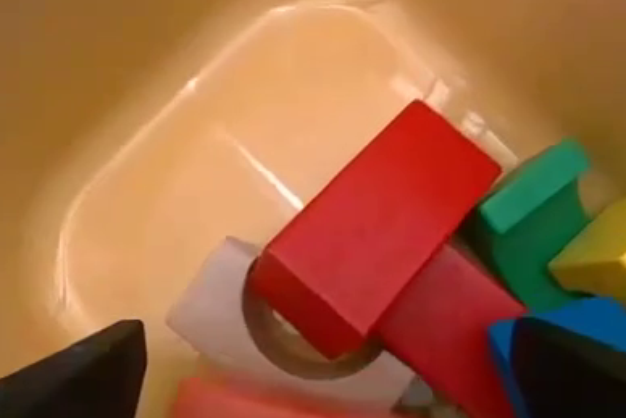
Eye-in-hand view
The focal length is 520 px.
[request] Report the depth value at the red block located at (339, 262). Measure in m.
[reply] 0.113 metres
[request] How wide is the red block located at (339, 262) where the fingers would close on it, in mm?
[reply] 28 millimetres
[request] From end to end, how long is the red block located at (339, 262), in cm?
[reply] 6.2 centimetres
